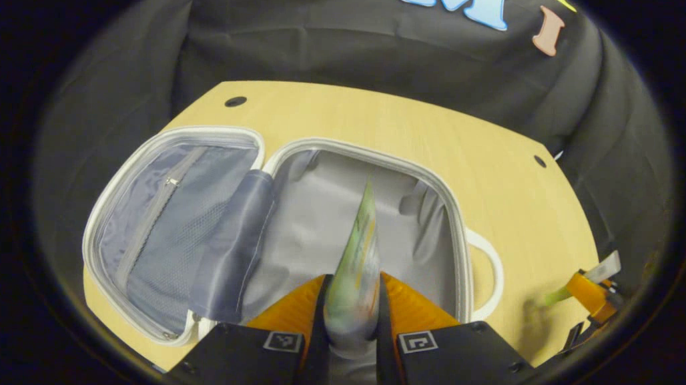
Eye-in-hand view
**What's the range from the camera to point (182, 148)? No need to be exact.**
11 inches

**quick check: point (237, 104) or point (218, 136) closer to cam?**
Point (218, 136)

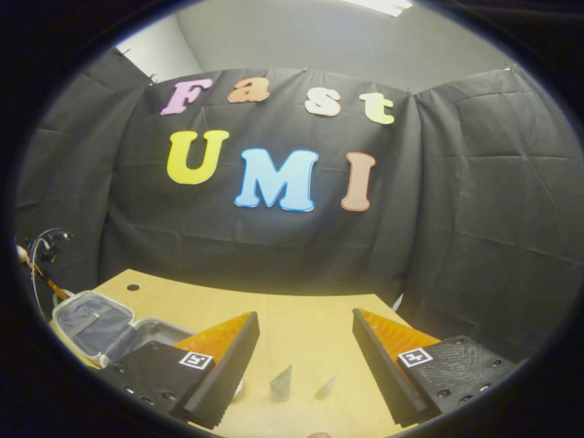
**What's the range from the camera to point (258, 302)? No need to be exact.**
24 inches

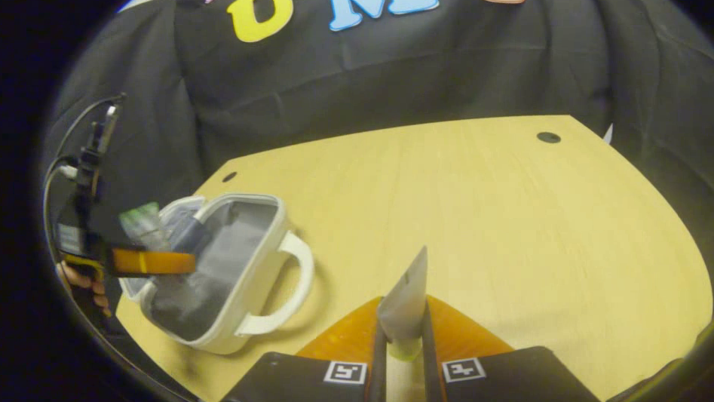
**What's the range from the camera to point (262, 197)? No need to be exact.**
14 inches

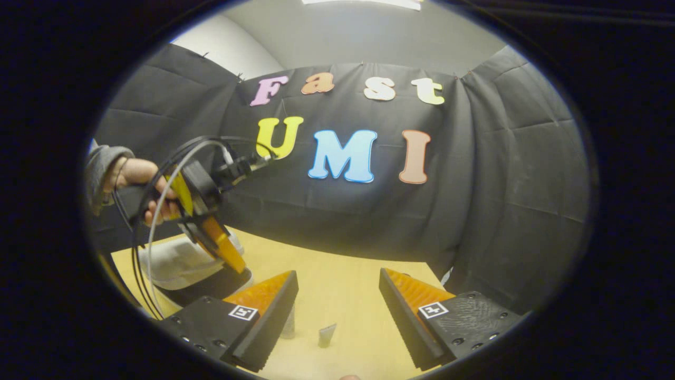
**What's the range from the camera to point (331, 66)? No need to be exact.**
32 inches

